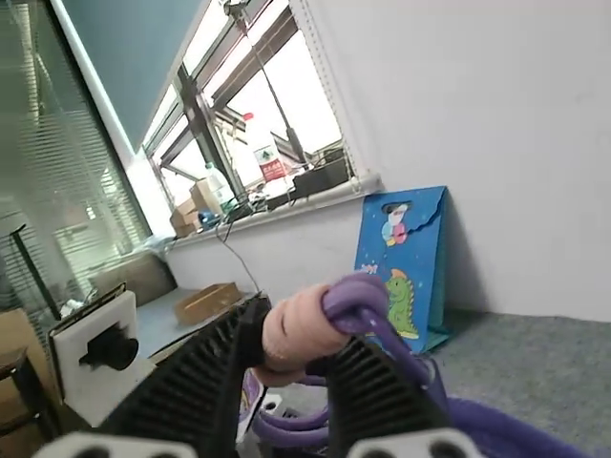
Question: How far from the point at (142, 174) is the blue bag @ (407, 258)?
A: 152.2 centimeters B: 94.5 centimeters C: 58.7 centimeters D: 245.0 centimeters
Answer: D

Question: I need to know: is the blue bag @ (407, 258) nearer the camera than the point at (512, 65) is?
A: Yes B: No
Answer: B

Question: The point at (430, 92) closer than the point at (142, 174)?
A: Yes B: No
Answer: A

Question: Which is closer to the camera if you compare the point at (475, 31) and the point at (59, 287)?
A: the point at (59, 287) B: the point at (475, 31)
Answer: B

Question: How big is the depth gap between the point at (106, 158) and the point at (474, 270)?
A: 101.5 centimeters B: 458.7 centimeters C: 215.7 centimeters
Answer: C

